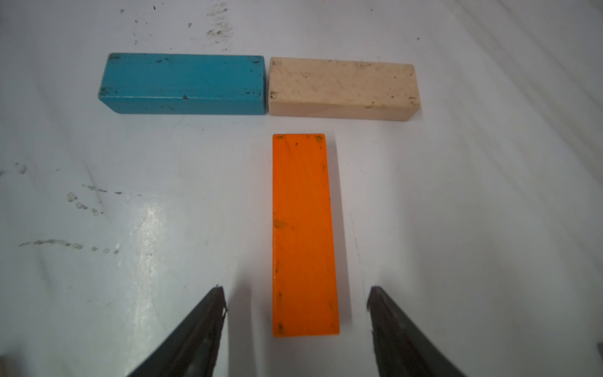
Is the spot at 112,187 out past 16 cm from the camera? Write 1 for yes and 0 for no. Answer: 0
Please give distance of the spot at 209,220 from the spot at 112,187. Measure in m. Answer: 0.056
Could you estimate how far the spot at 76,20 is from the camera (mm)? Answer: 144
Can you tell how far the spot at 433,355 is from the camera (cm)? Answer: 6.1
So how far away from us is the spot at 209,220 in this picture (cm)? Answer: 11.2
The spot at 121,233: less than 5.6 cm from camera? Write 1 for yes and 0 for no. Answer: 0
